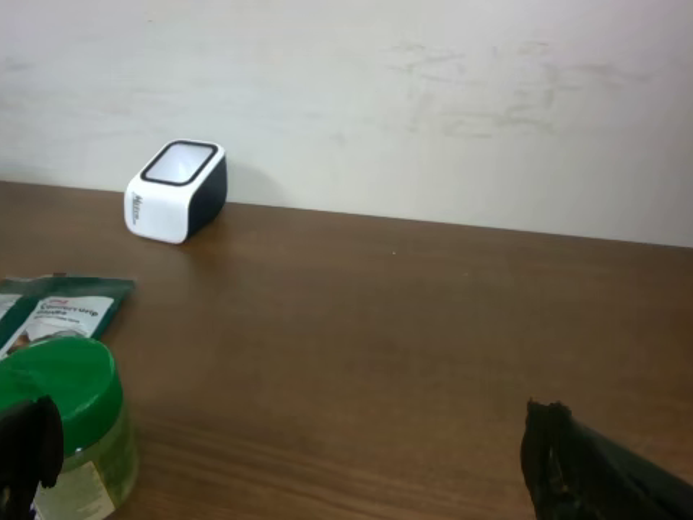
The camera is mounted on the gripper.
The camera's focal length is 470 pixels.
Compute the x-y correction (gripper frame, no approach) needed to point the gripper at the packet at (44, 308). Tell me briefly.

You'd move 20.4 centimetres to the left and 13.5 centimetres down.

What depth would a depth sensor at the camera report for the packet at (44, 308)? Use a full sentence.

From the viewpoint of this photo, the packet at (44, 308) is 40.1 centimetres away.

